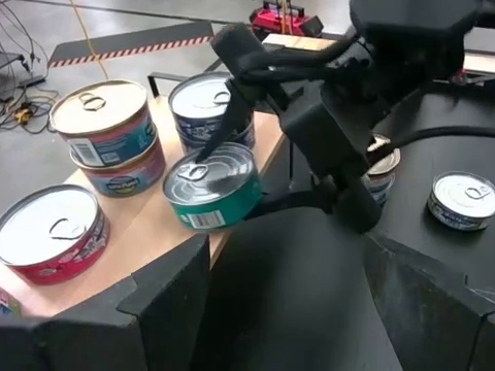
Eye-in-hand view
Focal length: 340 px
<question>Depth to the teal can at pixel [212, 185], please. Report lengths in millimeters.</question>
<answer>About 289 millimeters from the camera.</answer>
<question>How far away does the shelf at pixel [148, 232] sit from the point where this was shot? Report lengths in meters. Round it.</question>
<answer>0.31 meters from the camera.</answer>
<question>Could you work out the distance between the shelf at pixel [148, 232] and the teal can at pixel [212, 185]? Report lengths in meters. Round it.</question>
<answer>Roughly 0.08 meters.</answer>
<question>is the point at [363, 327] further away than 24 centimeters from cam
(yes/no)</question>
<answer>Yes.</answer>
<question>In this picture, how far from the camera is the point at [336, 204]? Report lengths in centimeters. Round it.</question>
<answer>Maybe 26 centimeters.</answer>
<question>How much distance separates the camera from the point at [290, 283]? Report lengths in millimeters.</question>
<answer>Estimated at 414 millimeters.</answer>
